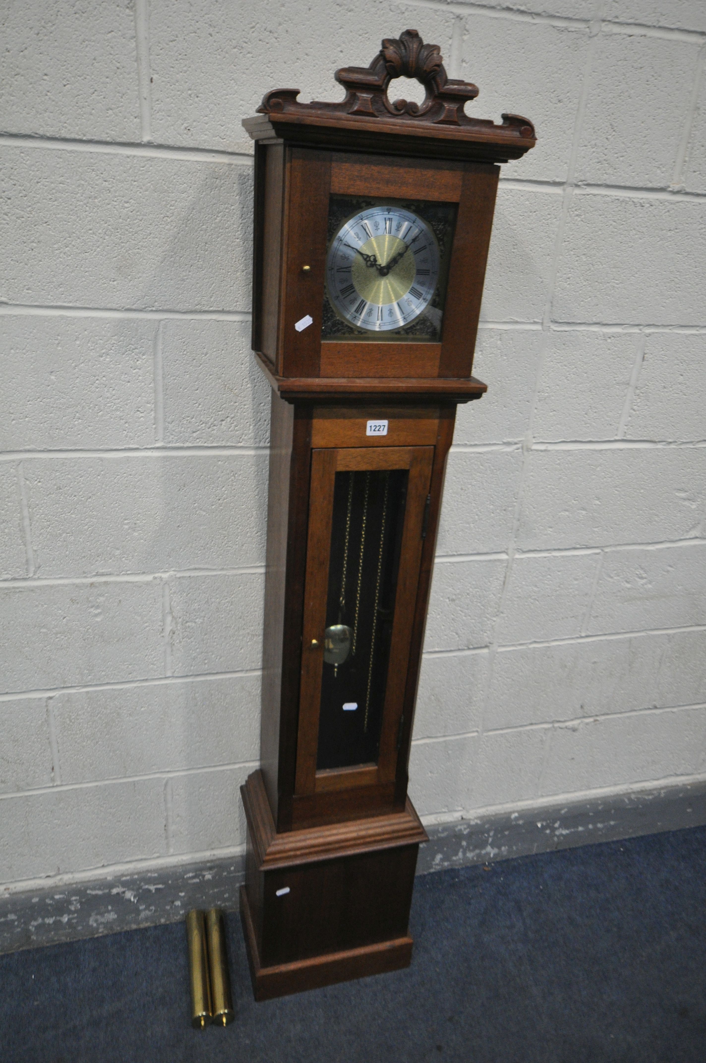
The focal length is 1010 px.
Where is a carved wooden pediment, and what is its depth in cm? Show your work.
Location: (397, 111)
Edge pixels: (265, 96), (533, 126)
Apparent span = sqrt((533 - 265)^2 + (126 - 96)^2) = 270 px
Actual span ≈ 42.2 cm
Depth = focal length * actual span / apparent span = 1010 * 42.2 / 270 = 157.9 cm
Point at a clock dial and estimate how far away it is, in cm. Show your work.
Location: (383, 268)
Edge pixels: (365, 329), (400, 206)
Apparent span = sqrt((400 - 365)^2 + (329 - 206)^2) = 128 px
Actual span ≈ 21.4 cm
Depth = focal length * actual span / apparent span = 1010 * 21.4 / 128 = 168.9 cm
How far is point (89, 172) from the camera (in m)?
1.829
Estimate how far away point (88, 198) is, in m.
1.844
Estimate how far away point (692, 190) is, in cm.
216.1
